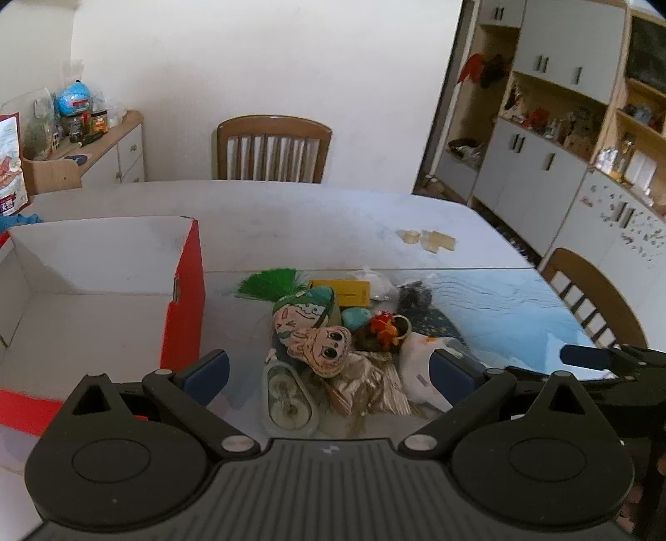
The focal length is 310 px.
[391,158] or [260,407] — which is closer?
[260,407]

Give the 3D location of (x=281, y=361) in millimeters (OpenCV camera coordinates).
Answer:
(-47, 82, 290)

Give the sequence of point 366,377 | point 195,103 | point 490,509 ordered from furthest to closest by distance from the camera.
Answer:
1. point 195,103
2. point 366,377
3. point 490,509

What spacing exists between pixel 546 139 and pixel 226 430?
253.4 cm

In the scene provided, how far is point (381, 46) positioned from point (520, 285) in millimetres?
1086

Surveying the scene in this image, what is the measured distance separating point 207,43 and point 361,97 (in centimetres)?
66.8

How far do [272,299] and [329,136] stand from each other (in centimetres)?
94.3

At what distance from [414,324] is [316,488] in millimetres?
354

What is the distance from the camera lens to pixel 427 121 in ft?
4.190

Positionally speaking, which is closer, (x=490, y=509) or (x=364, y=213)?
(x=490, y=509)

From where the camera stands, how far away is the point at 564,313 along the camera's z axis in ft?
1.511

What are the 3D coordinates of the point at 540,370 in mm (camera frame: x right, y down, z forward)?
(294, 131, 346)

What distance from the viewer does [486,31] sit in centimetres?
206.2

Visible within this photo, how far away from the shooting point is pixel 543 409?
0.062 meters

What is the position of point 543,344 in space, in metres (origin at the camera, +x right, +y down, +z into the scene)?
(0.328, 0.105, 0.387)

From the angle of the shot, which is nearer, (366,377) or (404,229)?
(366,377)

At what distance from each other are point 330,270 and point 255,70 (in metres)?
0.977

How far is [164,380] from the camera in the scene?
0.084m

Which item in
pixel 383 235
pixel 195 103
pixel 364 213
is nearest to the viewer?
pixel 383 235

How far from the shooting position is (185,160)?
1.121 m

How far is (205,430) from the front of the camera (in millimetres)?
63

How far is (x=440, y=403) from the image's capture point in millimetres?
277

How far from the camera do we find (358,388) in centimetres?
24.9
